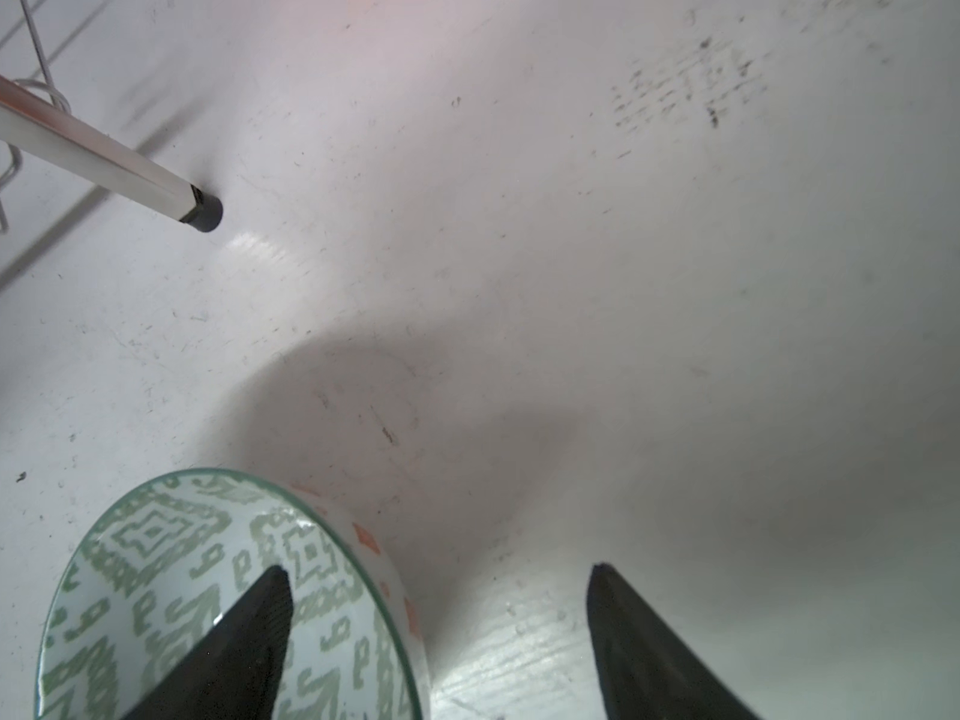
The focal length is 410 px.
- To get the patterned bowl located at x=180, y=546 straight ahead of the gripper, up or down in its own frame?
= down
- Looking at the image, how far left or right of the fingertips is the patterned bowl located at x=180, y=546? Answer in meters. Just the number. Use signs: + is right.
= -0.086
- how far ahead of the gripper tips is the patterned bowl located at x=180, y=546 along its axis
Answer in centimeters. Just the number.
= 3.3
